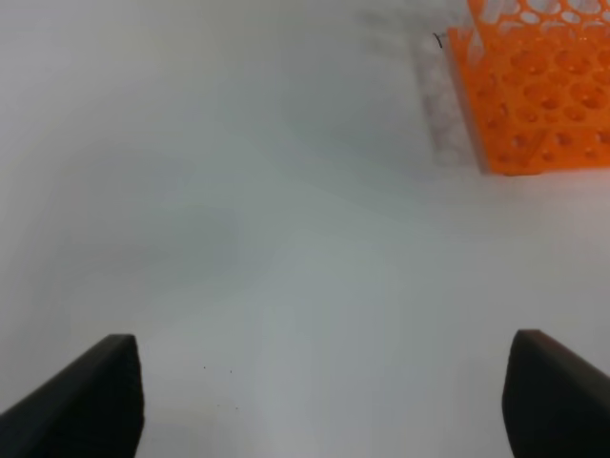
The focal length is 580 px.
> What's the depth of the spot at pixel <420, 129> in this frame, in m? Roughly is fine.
That's 0.48 meters.
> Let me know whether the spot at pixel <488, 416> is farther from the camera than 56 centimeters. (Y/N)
N
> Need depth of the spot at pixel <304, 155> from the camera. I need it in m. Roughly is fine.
The depth is 0.46 meters.
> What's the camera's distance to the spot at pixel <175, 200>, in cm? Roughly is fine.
Roughly 43 centimeters.
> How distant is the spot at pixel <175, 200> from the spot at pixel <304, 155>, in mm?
Somewhere around 106 millimeters.
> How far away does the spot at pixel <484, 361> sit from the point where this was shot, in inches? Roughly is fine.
The camera is 15 inches from the spot at pixel <484, 361>.
